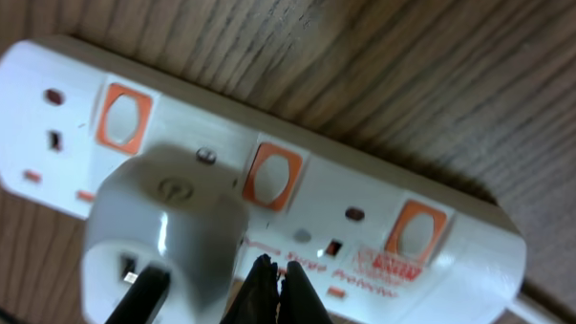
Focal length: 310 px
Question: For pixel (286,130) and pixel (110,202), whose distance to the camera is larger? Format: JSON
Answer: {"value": "pixel (286,130)"}

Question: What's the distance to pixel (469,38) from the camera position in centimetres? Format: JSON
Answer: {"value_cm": 9.7}

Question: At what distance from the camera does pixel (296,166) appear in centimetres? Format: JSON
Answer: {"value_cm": 10.3}

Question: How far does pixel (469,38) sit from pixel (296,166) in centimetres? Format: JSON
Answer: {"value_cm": 6.8}

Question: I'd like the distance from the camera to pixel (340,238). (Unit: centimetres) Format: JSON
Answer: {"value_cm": 11.1}

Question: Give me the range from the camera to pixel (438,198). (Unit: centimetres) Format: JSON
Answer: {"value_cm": 10.8}

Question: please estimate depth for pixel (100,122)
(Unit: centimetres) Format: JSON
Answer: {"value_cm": 10.1}

